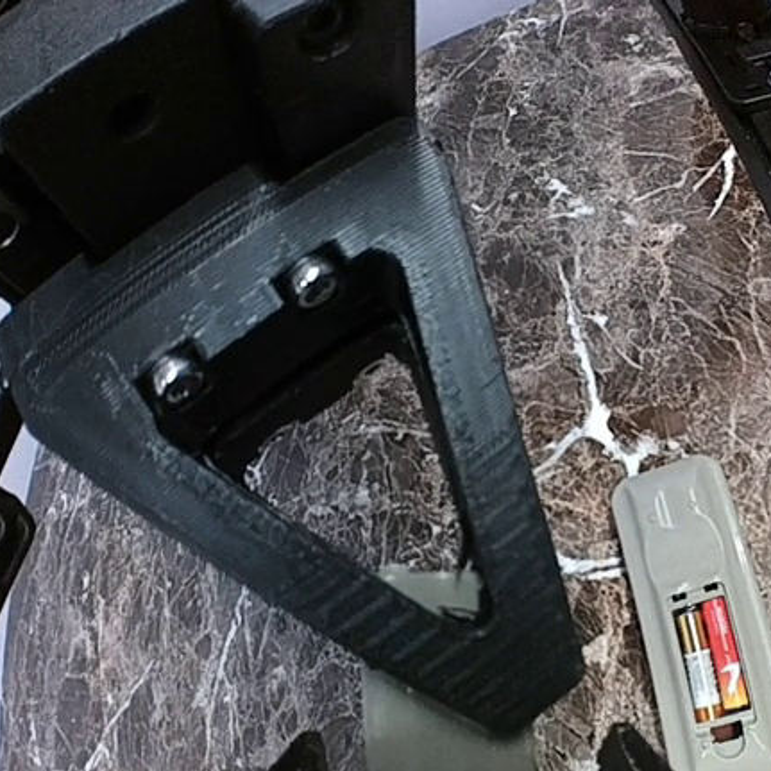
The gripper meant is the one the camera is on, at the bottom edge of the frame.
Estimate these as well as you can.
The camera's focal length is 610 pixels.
[request] Euclidean distance, fingertips → the slim red cylindrical battery located at (723, 643)?
[reply] 15.0cm
